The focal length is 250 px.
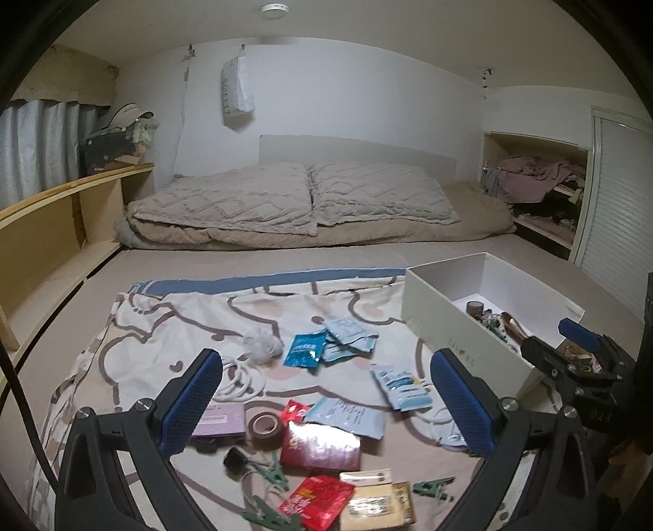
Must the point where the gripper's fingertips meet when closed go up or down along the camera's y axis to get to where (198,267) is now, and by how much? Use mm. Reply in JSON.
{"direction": "up", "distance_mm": 72}

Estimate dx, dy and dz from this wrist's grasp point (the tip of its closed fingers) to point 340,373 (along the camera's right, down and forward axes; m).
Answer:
(0.025, 0.108, 0.238)

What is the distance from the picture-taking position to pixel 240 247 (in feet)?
2.712

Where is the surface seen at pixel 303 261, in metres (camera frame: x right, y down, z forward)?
(-0.066, -0.057, 0.772)

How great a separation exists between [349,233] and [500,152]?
4.601 feet

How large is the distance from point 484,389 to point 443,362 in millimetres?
24

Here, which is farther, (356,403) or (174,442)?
(356,403)

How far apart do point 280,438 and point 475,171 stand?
177.4 cm

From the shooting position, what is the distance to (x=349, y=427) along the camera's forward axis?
0.831 ft

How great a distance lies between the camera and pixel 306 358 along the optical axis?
0.378m

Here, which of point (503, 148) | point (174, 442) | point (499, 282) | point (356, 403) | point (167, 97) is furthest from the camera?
point (503, 148)

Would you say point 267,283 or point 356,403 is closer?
point 356,403

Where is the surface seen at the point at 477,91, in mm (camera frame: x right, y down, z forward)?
(1002, -1239, 1057)

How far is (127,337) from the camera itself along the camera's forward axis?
351mm

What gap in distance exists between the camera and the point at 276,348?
39.0 centimetres

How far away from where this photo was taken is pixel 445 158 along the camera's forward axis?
1.263 meters

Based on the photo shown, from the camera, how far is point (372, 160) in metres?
1.190

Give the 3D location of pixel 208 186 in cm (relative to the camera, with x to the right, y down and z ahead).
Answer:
(-46.0, -37.1, 86.8)

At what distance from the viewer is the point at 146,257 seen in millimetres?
705

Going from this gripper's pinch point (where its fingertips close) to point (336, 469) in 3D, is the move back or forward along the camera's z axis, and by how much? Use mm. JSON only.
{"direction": "forward", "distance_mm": 80}

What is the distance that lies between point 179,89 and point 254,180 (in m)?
0.695

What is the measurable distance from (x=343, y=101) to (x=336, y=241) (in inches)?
30.14

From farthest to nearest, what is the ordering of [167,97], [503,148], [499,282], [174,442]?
[503,148] > [167,97] > [499,282] > [174,442]

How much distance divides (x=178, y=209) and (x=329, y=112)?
0.837 m

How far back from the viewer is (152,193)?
1.007m

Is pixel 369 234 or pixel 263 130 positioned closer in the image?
pixel 369 234

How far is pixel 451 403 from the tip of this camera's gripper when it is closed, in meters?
0.071
